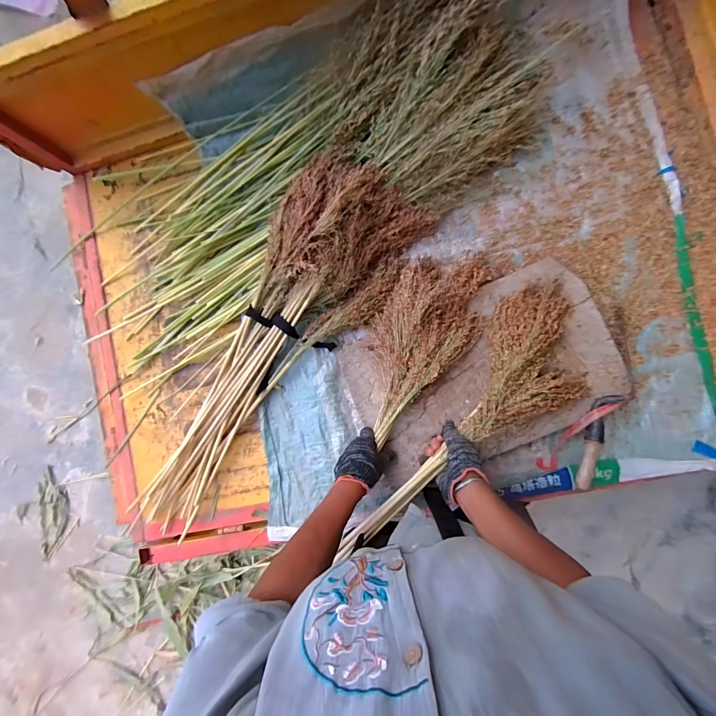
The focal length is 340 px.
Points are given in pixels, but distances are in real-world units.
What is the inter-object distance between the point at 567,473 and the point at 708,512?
88.6cm

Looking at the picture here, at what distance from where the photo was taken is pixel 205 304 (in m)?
0.764

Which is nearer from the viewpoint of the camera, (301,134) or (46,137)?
(301,134)

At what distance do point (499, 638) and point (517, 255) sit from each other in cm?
66.2

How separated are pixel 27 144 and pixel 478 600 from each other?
1174 mm

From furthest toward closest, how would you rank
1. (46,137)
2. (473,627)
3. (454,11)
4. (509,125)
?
1. (46,137)
2. (509,125)
3. (454,11)
4. (473,627)

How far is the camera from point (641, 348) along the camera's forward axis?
65.0 cm

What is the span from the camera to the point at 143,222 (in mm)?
804

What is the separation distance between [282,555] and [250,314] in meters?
0.445

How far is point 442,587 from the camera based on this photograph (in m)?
0.283

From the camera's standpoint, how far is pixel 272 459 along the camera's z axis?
74.2 cm

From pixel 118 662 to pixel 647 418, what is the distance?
2099mm

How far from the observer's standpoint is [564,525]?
115.6 centimetres

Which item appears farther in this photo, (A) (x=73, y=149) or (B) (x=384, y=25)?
(A) (x=73, y=149)

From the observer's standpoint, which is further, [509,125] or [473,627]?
[509,125]

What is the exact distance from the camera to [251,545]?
0.742 m

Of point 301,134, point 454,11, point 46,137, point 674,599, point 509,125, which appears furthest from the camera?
point 674,599

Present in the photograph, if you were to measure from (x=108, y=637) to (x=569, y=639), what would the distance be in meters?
1.969

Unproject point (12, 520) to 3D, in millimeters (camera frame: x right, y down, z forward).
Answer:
(-1481, 699, 1465)

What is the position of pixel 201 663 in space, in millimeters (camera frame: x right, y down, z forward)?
(-137, 267, 299)

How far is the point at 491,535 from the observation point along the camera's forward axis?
17.92 inches

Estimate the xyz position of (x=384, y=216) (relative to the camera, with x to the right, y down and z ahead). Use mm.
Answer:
(53, -283, 682)

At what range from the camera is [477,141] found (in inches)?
25.35
